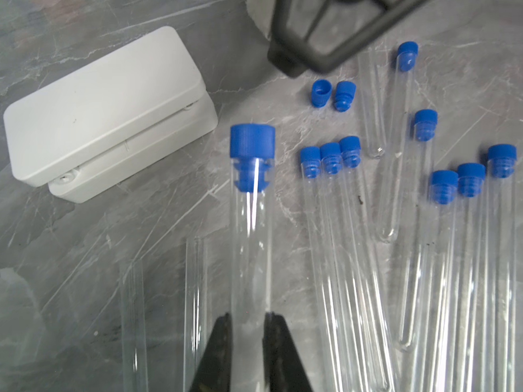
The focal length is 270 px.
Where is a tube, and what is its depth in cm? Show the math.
Location: (499, 260)
Edge pixels: (482, 279), (515, 279)
Apparent size = 515 − 482 = 33 px
Physical size ≈ 2.0 cm
Depth = focal length × physical size ÷ apparent size = 270 × 2.0 ÷ 33 = 16.4 cm
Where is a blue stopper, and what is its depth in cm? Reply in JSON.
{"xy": [346, 88], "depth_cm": 22.1}
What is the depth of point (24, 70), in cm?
28.6
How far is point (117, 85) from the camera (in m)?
0.194
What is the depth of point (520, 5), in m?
0.244
